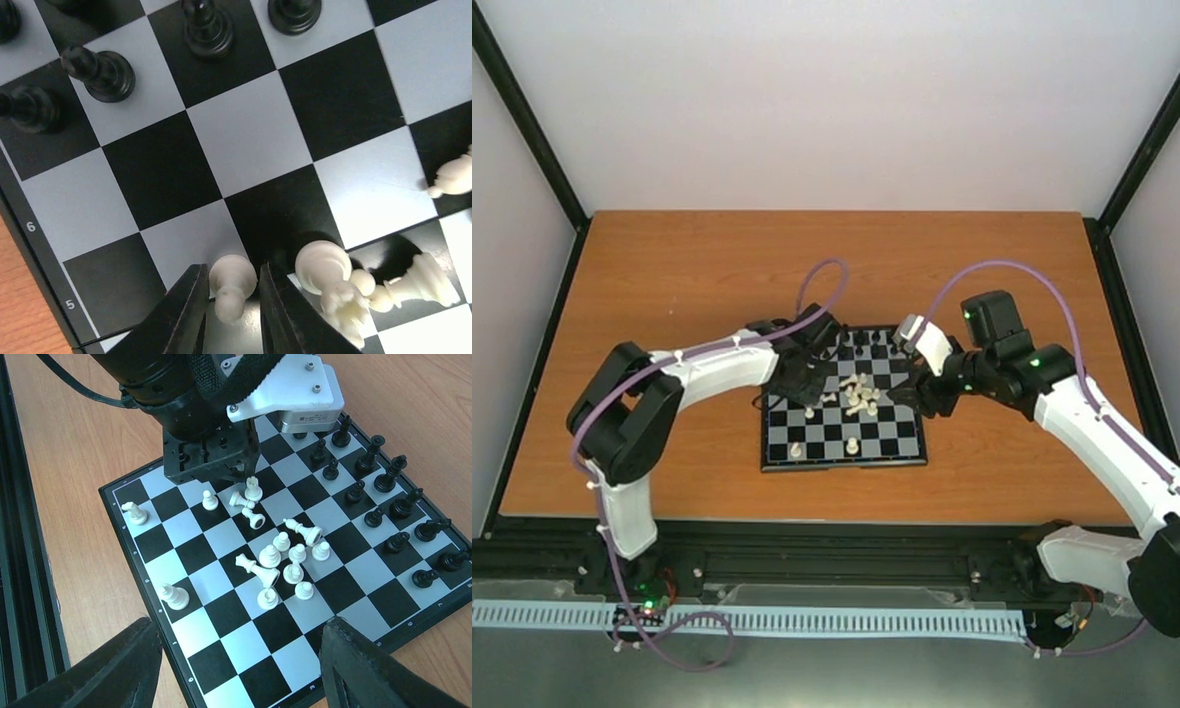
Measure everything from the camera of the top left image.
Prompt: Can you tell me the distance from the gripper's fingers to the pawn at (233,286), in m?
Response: About 0.008 metres.

